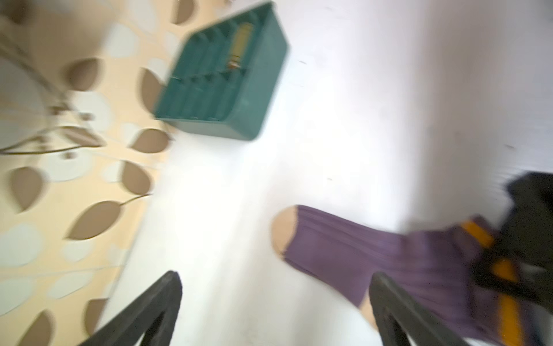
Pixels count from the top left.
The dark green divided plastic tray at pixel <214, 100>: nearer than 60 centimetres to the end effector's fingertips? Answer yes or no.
yes
